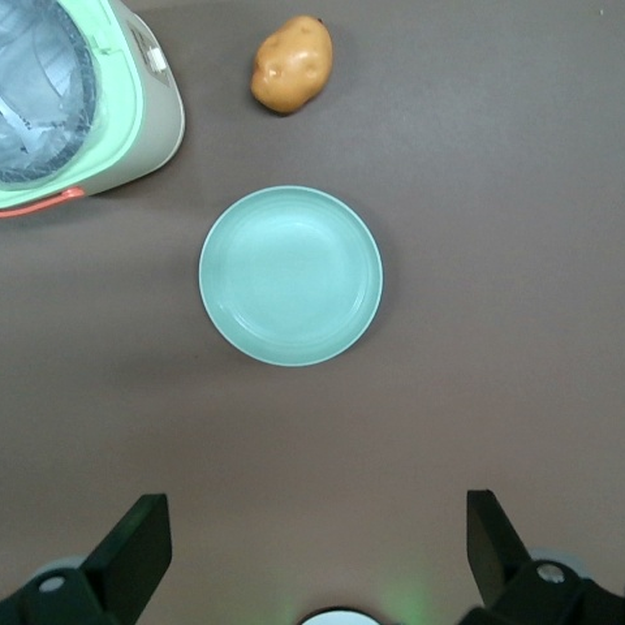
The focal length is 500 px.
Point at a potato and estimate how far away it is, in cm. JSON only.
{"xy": [292, 64], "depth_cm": 46.1}
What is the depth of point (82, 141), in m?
0.361
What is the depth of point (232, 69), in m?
0.511
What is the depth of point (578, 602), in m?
0.087
